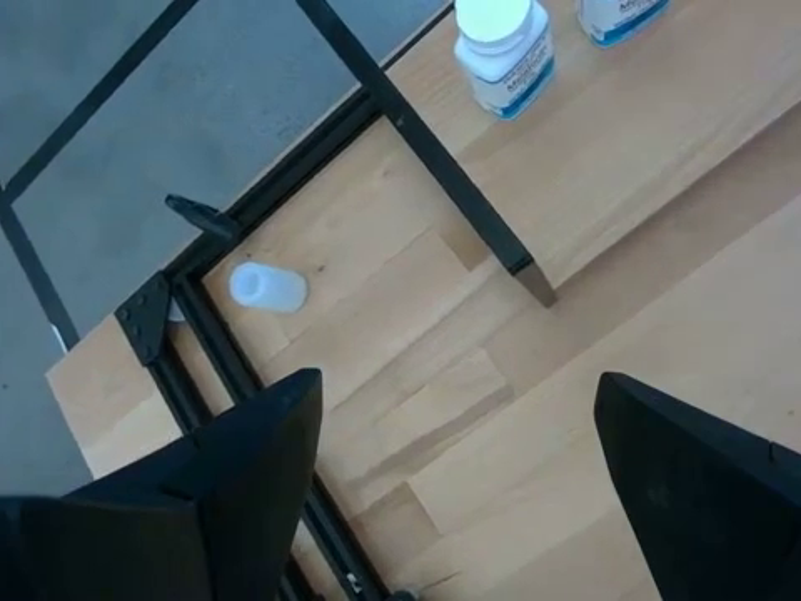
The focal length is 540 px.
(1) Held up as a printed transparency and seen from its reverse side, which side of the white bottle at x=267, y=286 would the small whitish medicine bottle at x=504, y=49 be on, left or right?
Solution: left
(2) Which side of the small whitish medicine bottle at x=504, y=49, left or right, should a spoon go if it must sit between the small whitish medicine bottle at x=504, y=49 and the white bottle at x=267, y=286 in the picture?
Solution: left
